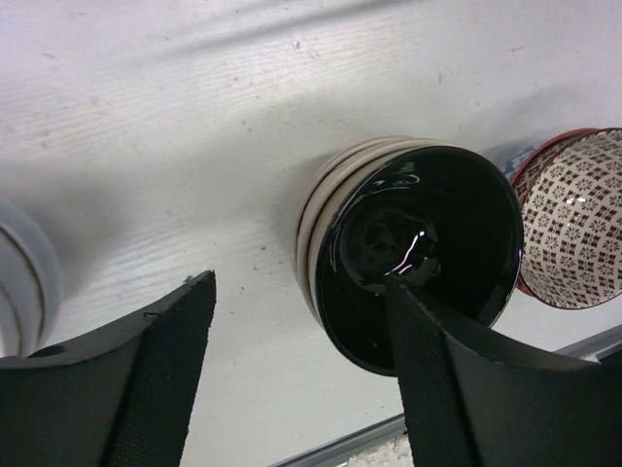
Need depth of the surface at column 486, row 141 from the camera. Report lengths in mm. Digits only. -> 282
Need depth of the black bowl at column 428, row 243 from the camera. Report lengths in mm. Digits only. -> 233
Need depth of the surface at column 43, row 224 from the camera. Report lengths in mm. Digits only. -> 229
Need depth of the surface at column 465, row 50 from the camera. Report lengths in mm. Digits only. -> 259
